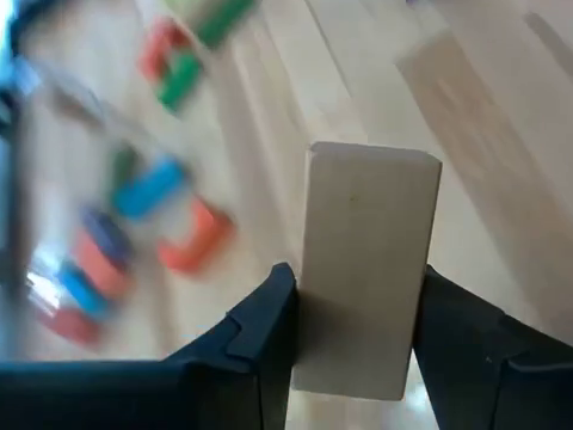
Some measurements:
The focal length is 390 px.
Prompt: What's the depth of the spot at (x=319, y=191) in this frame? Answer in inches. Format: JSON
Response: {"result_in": 3.4}

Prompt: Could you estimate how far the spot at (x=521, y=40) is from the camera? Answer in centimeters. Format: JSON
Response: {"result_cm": 25.8}

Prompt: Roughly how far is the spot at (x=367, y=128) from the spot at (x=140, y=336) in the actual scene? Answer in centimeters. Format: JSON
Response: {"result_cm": 27.8}

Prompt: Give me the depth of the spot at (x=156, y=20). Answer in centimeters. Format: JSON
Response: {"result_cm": 50.0}

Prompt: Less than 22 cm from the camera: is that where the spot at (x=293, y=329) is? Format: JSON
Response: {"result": true}

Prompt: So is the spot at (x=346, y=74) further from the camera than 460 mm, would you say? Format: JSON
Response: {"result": false}

